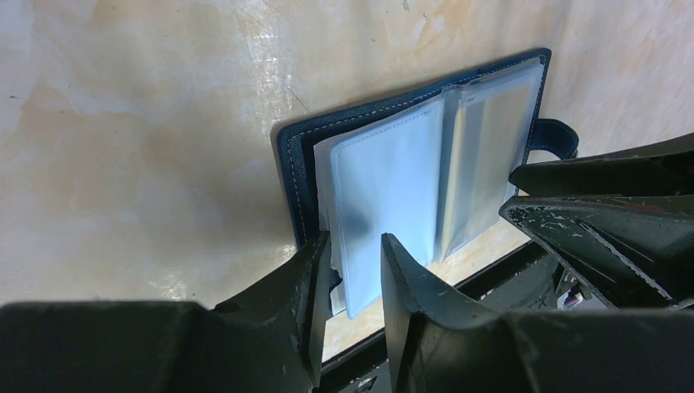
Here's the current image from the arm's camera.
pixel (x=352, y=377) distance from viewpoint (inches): 9.0
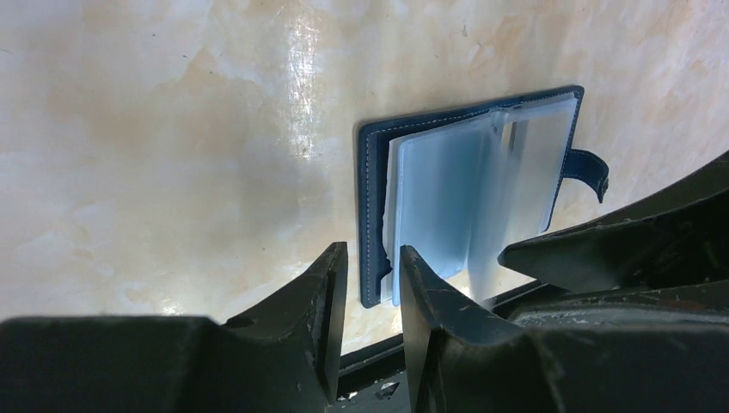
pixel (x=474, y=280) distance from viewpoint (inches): 9.9
